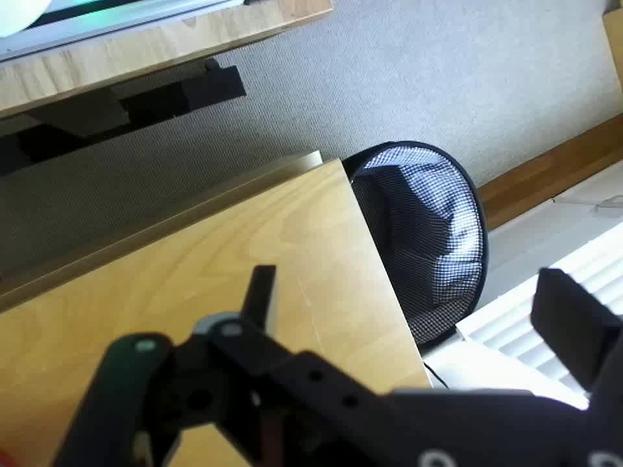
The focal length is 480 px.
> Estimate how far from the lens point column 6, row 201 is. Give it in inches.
~44.0 inches
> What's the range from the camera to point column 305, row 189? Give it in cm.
~49.9 centimeters
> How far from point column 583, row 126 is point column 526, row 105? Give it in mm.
~238 millimeters
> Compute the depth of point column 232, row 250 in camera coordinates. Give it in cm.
~48.5 centimeters
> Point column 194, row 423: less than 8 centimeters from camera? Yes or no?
no
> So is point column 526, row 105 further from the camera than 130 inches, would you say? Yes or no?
no
